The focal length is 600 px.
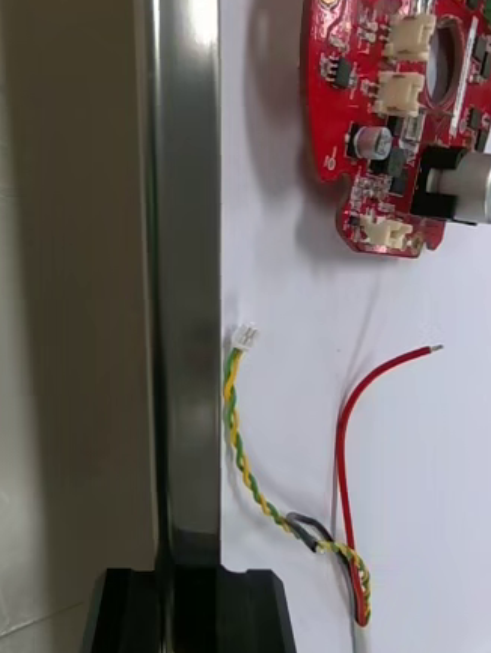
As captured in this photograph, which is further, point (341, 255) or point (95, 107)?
point (341, 255)

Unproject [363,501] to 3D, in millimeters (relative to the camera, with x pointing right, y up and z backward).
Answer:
(36, -54, -190)

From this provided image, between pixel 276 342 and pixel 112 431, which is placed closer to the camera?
pixel 112 431

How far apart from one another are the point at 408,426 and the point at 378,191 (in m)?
0.092

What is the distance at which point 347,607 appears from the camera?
0.199m

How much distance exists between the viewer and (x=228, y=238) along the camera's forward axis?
0.131m

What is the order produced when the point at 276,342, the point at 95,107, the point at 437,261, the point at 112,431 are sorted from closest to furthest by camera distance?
the point at 95,107 < the point at 112,431 < the point at 276,342 < the point at 437,261

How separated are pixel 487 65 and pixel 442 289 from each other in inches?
2.52

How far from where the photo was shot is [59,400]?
116 millimetres

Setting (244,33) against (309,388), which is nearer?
(244,33)

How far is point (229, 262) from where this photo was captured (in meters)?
0.133

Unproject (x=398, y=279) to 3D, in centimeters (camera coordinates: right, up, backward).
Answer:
(4.3, 1.4, -17.2)

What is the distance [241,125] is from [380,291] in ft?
0.217

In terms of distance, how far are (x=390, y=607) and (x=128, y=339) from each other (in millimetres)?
155

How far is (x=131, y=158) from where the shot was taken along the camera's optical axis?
0.368 ft

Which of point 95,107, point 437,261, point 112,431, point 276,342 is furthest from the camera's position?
point 437,261

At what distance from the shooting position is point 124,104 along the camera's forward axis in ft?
0.356

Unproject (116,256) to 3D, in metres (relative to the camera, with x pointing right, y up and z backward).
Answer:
(-0.025, 0.014, -0.115)

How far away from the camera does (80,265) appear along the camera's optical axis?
0.364 ft

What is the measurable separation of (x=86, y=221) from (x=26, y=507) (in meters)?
0.059

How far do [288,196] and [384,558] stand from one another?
13.2 cm

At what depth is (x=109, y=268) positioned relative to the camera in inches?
4.52

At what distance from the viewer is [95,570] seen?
132 millimetres
